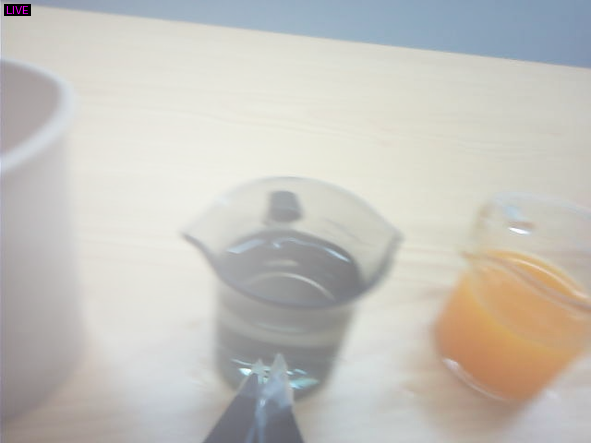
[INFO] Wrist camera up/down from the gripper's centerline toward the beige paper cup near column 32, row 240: Up.
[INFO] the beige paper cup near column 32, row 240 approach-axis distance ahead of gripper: 2cm.
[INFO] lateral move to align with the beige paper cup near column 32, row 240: Left: 6cm.
